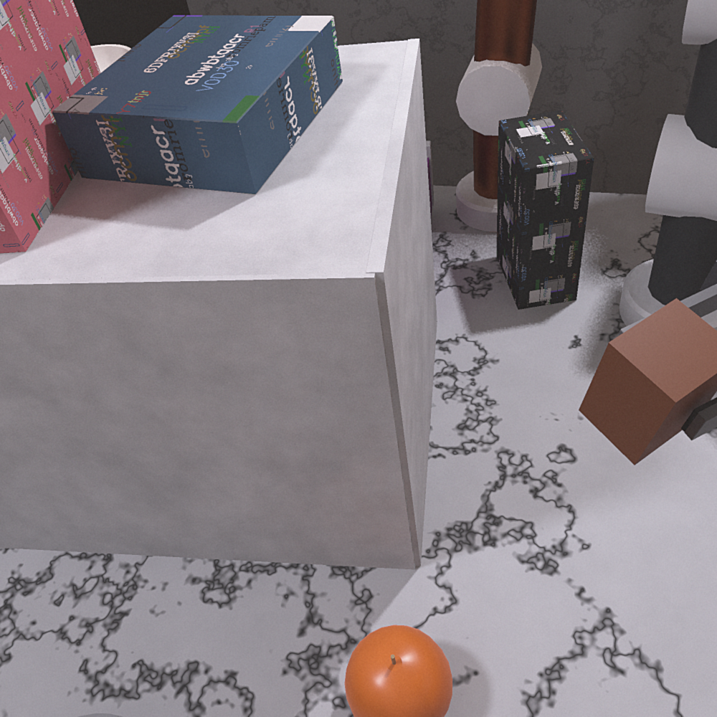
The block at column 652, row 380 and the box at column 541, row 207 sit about 0.40 metres from each other.
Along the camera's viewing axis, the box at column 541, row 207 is 0.66 metres out.
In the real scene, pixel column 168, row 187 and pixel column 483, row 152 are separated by 0.47 metres, point to point.
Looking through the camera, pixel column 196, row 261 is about 0.38 metres away.
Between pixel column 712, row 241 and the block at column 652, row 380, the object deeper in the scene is pixel column 712, row 241.
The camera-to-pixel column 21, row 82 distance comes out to 0.41 metres.
